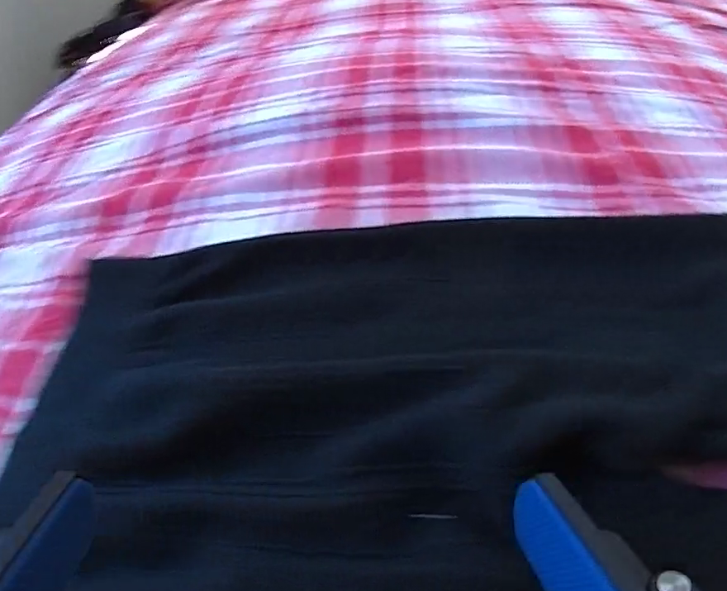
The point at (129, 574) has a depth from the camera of 142 millimetres.
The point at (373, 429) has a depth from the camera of 172 millimetres.
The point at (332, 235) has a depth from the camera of 263 millimetres.
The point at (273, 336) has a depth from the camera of 215 millimetres.
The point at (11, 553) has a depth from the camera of 63 millimetres.
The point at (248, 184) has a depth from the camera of 331 millimetres.
